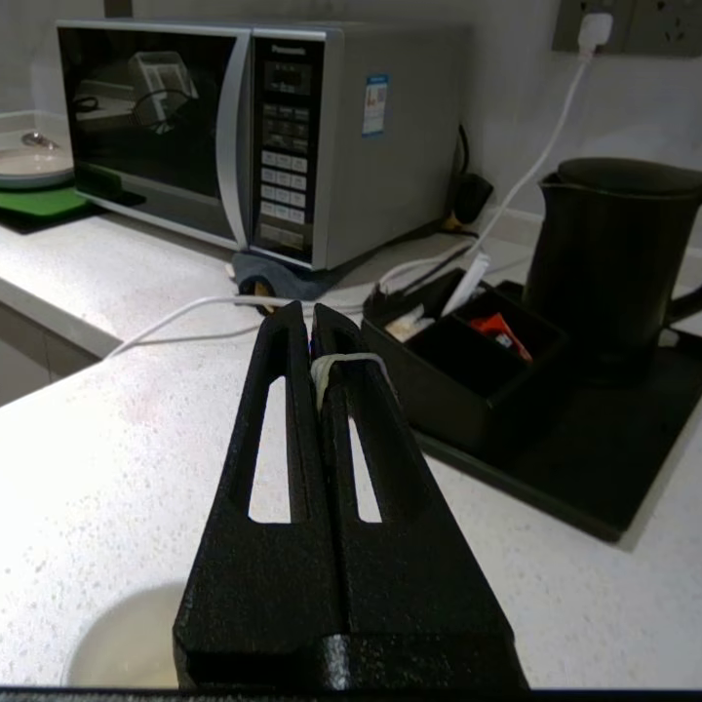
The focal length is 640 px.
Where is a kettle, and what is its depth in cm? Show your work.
Pixel: (623, 203)
Edge pixels: (618, 381), (651, 163)
Apparent size = √((651 − 618)² + (381 − 163)²) = 220 px
True size ≈ 19.7 cm
Distance = focal length × true size ÷ apparent size = 640 × 19.7 ÷ 220 = 57.3 cm
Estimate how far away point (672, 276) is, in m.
0.56
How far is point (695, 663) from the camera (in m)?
0.35
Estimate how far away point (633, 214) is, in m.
0.52
